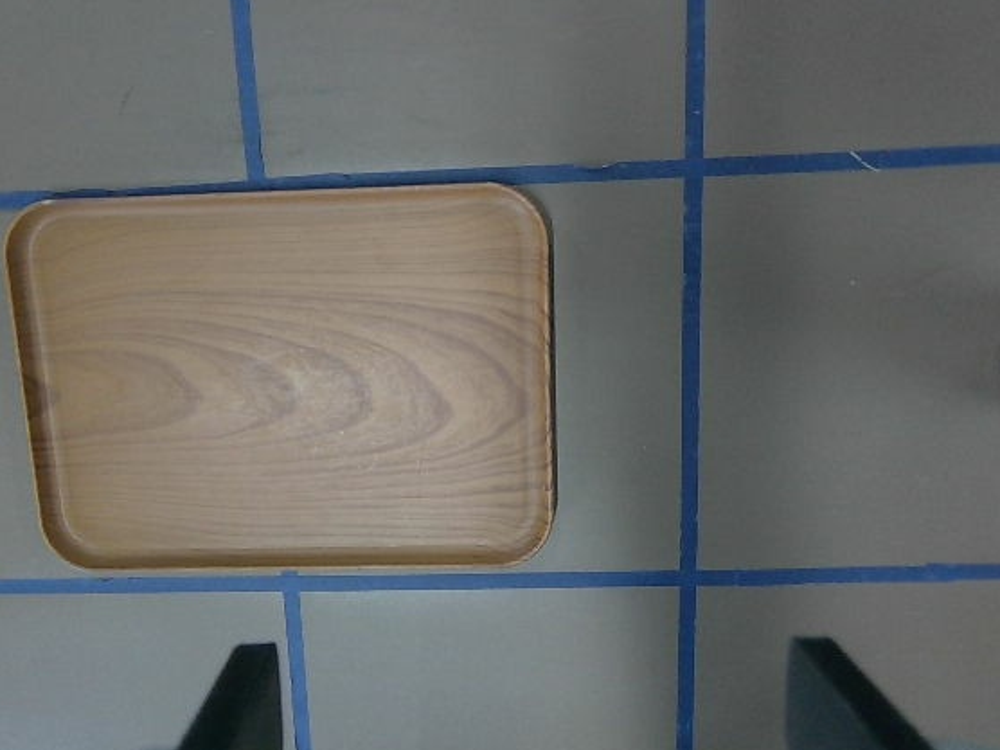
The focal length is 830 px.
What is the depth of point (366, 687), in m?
0.528
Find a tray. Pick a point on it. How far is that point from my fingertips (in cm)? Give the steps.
Where the fingertips would meet: at (528, 661), depth ≈ 16.0 cm
Tray: at (276, 378), depth ≈ 49.1 cm
Ahead = object depth − fingertip depth = 49.1 − 16.0 = 33.1 cm
Right of the fingertips ≈ -12.3 cm
Down from the fingertips ≈ -4.8 cm
Distance = √(ahead² + right² + down²) = √(33.1² + (-12.3)² + (-4.8)²) = 35.6 cm
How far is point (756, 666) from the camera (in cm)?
51.2
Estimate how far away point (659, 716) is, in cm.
52.2
